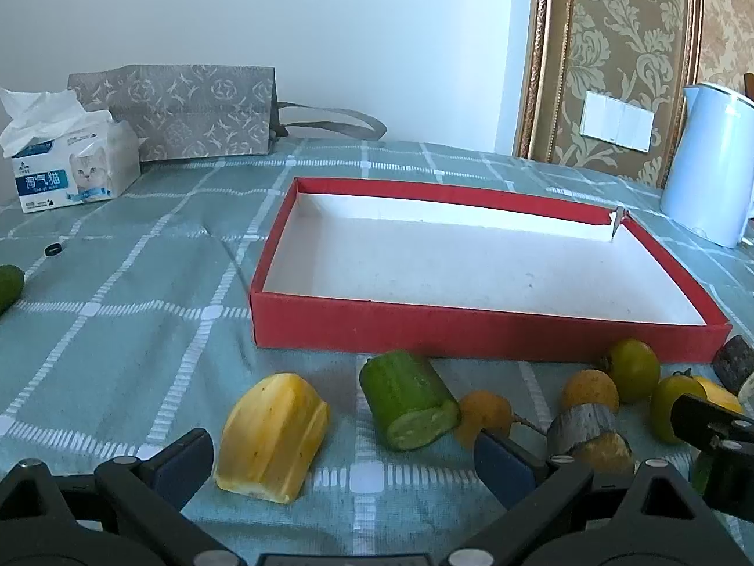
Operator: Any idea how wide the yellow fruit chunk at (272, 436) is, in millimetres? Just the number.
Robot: 36
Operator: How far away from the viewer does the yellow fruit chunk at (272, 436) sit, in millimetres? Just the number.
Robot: 148
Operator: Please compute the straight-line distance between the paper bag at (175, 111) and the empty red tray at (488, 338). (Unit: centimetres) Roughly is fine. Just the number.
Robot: 47
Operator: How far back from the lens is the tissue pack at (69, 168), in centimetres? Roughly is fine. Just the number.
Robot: 37
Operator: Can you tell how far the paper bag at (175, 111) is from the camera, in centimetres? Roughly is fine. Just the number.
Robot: 47
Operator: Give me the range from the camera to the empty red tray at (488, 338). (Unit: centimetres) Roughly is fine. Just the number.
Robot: 21
